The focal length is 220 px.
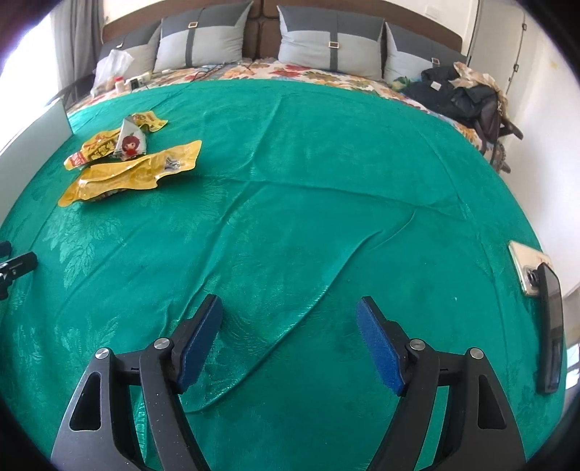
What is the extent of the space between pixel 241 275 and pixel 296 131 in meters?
0.195

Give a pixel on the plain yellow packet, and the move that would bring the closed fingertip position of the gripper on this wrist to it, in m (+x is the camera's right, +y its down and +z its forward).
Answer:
[134,174], offset (-0.141, -0.097, 0.033)

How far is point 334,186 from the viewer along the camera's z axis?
0.624ft

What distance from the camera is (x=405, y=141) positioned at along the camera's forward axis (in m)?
0.268

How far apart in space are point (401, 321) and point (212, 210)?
6.17 inches

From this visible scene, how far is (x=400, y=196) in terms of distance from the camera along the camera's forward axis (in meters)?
0.191

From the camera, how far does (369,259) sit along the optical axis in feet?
0.486

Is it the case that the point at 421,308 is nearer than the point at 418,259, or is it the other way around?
the point at 421,308

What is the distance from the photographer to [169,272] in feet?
0.427

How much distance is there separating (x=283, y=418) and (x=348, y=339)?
58 millimetres

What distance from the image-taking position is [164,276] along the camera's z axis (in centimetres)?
12.8

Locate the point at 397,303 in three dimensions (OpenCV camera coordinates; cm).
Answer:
(7.3, 4.2, 12.9)

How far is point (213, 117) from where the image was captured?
0.266 metres

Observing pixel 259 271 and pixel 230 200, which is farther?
pixel 230 200

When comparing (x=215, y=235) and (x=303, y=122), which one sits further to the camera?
(x=303, y=122)

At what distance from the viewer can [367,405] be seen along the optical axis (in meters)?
0.091

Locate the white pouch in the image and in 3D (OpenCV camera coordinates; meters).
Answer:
(131, 143), at (-0.179, -0.110, 0.191)

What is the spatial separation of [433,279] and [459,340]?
2.08 inches

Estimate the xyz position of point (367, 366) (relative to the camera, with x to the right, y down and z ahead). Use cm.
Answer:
(4.6, 7.2, 10.6)

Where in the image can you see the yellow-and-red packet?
[95,149]
